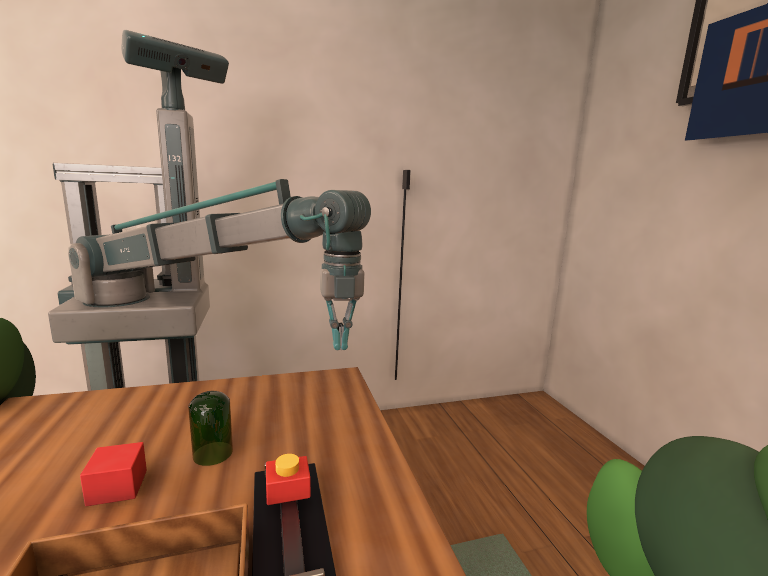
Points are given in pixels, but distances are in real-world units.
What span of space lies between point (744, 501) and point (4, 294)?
7.497 ft

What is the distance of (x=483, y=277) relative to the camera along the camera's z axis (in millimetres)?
2239

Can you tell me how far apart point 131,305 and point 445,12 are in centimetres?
178.3

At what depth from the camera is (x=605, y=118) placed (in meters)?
2.030

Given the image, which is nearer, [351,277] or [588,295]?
[351,277]

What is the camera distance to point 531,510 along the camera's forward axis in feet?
5.215

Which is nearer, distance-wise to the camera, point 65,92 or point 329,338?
point 65,92

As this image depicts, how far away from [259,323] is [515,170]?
1.525 m

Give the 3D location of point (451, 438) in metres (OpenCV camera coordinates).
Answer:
(0.338, 0.753, 2.029)

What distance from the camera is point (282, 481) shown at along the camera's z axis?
514 mm

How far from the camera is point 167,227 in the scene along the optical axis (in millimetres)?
893

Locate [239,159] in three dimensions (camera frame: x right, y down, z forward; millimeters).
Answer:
(-625, -556, 1755)

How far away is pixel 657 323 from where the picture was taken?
5.892 feet

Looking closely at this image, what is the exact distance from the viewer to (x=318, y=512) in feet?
1.755

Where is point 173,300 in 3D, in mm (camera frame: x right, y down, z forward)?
(-611, 36, 1176)

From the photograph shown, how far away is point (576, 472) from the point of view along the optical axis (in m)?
1.817

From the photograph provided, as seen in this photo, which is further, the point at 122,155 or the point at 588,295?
the point at 588,295

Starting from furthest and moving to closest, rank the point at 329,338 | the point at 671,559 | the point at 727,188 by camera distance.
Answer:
the point at 329,338 > the point at 727,188 > the point at 671,559

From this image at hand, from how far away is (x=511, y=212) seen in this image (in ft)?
7.183

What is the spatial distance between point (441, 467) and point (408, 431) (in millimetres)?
299

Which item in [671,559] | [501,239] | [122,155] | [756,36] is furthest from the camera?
[501,239]

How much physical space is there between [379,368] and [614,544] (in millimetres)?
1562

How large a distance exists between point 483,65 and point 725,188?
1.147 metres
